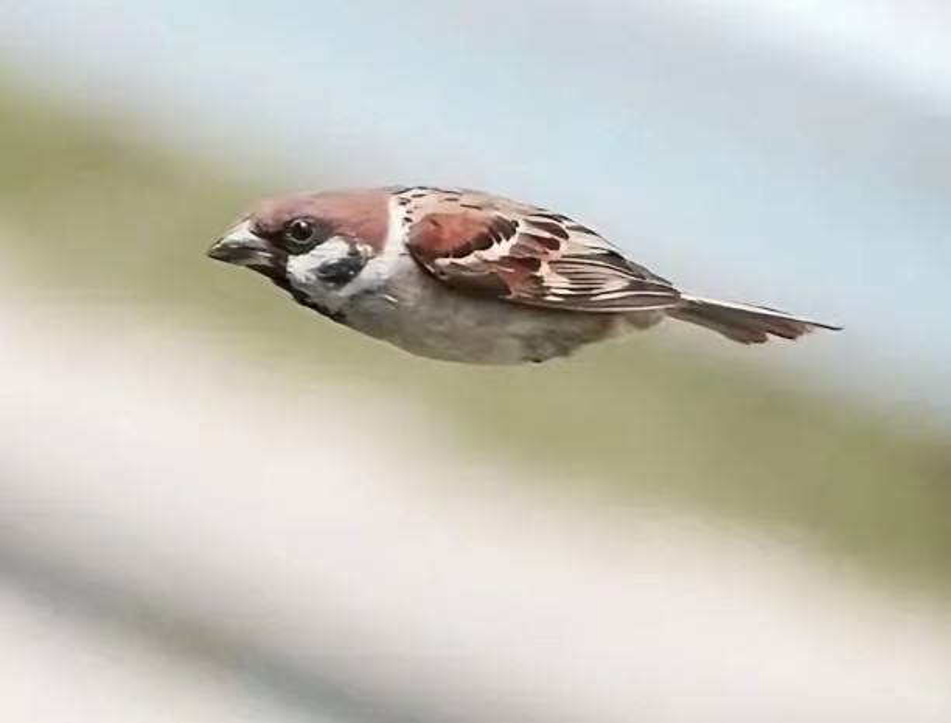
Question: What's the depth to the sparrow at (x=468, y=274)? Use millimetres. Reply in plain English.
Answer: Maybe 458 millimetres.

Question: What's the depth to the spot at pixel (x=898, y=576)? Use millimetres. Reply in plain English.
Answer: Maybe 494 millimetres.

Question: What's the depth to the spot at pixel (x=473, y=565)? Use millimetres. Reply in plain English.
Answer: Maybe 450 millimetres.

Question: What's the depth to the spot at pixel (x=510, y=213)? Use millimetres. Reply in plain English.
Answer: Maybe 465 millimetres.

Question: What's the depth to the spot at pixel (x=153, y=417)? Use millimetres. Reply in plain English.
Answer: Maybe 431 millimetres.

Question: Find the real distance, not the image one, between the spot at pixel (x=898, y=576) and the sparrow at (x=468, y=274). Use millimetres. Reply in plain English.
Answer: About 129 millimetres, straight-line.

